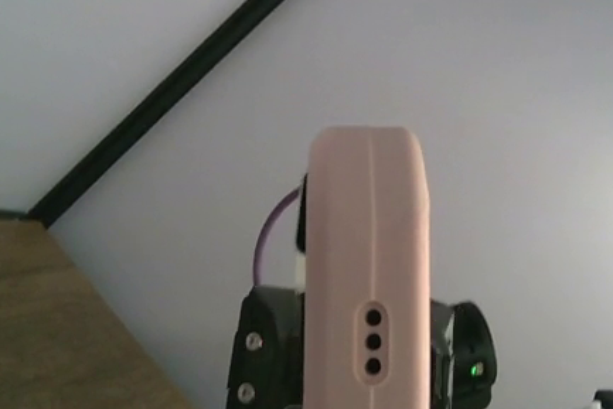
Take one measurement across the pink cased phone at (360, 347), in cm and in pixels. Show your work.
True size ~ 1.4 cm
Edge pixels: (305, 347), (429, 349)
Size in pixels = sqrt((429 - 305)**2 + (349 - 347)**2) = 124 px
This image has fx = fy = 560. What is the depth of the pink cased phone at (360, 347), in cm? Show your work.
Depth = focal length * true size / size in pixels = 560 * 1.4 / 124 = 6.3 cm
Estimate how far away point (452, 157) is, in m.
0.811
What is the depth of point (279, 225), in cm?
84.5
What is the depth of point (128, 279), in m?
0.870
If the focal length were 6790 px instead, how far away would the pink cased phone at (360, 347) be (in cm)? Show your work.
Depth = focal length * true size / size in pixels = 6790 * 1.4 / 124 = 76.7 cm
